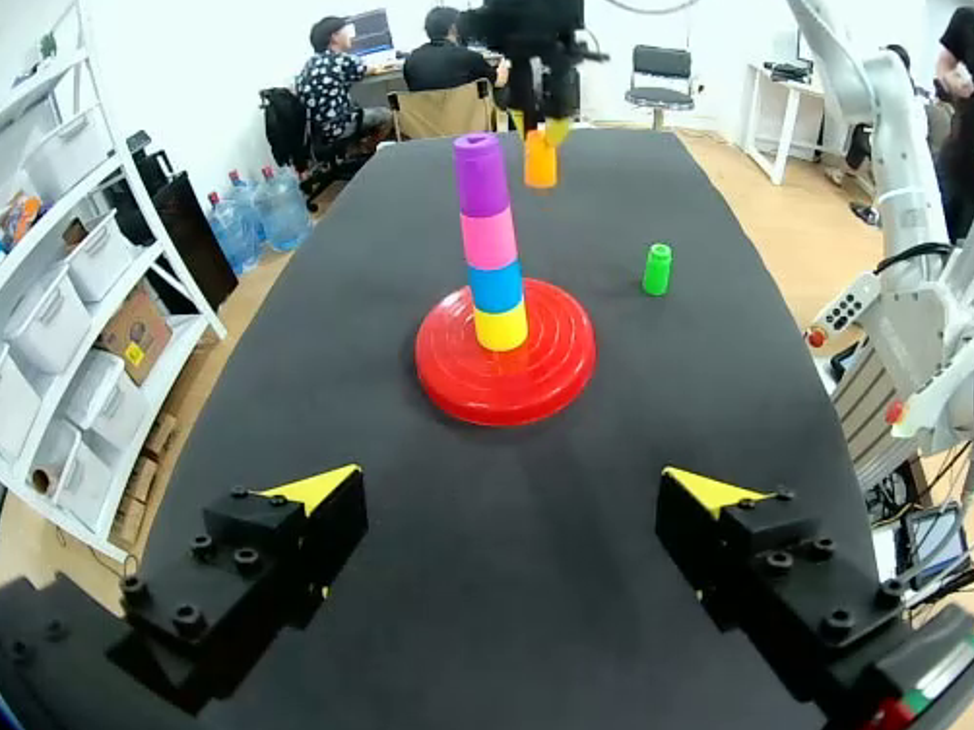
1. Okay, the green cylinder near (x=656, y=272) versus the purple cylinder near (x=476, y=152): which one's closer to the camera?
It looks like the purple cylinder is nearer.
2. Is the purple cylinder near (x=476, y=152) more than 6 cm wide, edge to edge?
no
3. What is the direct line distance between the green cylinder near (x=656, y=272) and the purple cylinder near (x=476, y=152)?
About 0.253 m.
